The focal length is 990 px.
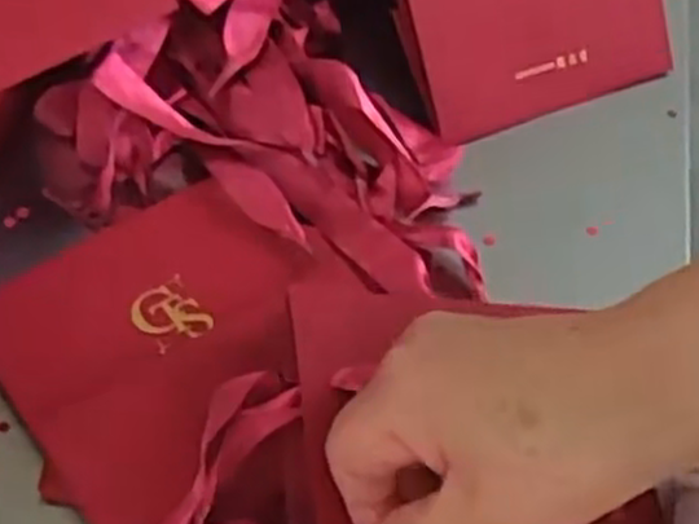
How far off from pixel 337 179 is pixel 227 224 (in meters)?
0.055

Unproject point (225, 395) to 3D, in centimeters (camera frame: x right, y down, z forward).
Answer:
(-4.4, 4.8, 35.0)

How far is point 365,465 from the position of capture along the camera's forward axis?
0.300 meters

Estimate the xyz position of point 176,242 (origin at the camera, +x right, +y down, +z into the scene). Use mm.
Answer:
(-74, -8, 416)

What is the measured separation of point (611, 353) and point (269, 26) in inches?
9.89

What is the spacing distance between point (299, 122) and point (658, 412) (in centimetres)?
23.0

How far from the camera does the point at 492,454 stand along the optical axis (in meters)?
0.275

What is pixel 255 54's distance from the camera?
18.18 inches

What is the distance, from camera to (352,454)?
0.986 ft

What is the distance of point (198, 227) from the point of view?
0.421 m

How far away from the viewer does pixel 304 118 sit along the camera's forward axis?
1.483 feet

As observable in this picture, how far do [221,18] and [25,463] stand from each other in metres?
0.231

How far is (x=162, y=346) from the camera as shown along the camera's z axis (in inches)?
15.19

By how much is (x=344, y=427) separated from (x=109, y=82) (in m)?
0.200

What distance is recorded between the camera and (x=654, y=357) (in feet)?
0.911

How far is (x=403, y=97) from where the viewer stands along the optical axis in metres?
0.555

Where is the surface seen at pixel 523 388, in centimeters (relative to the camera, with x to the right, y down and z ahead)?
(4.8, 3.6, 28.0)
